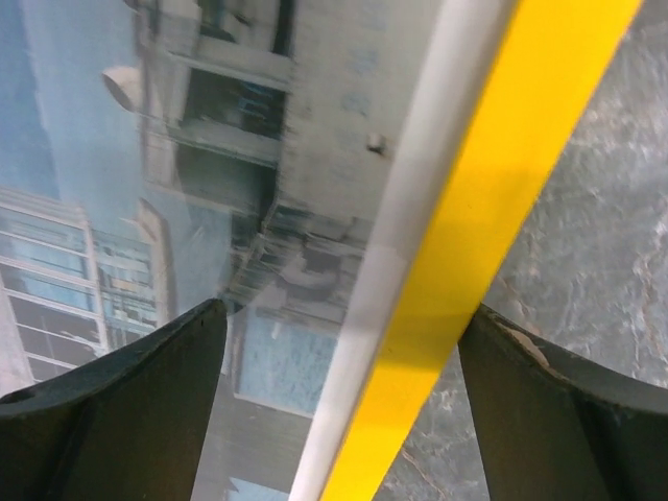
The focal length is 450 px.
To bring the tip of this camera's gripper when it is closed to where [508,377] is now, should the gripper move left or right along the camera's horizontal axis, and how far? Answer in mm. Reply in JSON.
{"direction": "right", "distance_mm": 37}

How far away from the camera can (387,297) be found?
0.140 meters

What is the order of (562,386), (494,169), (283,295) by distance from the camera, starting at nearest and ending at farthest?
(562,386), (494,169), (283,295)

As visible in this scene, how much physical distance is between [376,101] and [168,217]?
72 millimetres

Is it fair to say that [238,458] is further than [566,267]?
Yes

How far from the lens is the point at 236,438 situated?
0.664 feet

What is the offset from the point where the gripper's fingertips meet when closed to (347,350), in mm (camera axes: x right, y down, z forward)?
(3, 15, 7)

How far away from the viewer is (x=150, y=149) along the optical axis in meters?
0.125

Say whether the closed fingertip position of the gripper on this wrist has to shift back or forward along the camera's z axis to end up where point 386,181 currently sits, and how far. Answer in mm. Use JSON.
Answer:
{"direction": "back", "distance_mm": 31}

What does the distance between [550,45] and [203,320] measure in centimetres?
10.4

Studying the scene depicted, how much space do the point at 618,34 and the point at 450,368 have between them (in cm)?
12.0

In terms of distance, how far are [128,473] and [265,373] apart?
0.297 feet

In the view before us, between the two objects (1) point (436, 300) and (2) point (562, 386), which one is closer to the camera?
(2) point (562, 386)

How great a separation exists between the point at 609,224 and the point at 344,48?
0.087 metres

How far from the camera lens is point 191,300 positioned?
0.511 ft

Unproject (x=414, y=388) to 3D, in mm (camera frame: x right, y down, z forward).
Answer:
(26, 44, 142)

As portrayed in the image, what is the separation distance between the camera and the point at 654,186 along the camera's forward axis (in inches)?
4.53

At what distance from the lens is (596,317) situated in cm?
14.2

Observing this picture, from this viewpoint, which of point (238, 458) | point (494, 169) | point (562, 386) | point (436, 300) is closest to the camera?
point (562, 386)

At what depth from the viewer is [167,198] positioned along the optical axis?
134 millimetres

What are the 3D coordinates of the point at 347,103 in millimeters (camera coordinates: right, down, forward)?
(3, -36, 110)

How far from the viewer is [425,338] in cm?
13.0

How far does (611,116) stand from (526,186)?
0.104 ft

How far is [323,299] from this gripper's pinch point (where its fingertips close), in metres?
0.008

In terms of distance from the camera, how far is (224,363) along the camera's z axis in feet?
0.566

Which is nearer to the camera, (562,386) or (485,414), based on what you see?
(562,386)

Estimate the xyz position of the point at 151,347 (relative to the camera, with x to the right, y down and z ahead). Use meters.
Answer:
(-0.040, 0.021, 0.100)
